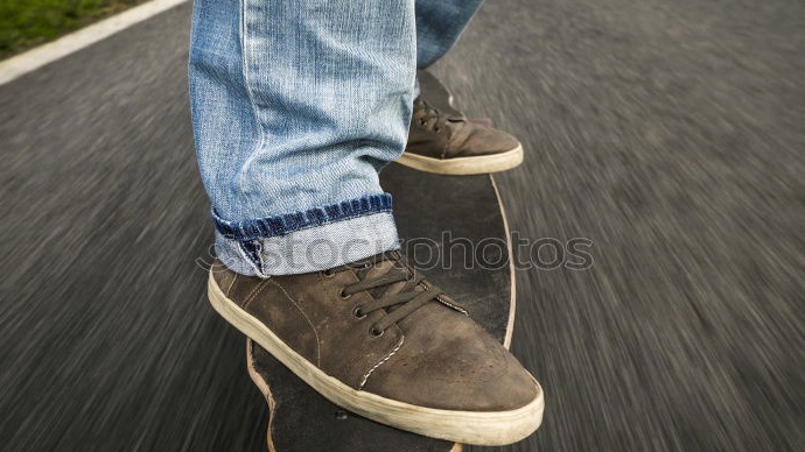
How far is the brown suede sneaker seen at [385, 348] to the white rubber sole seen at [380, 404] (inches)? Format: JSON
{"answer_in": 1.7}
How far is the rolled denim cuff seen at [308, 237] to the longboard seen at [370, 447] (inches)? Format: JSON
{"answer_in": 6.9}
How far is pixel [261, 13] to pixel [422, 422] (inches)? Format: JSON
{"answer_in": 12.4}
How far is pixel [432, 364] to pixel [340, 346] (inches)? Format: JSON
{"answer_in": 2.7}
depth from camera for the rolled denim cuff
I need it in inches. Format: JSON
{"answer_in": 23.9}
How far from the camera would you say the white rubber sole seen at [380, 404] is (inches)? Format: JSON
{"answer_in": 21.1}
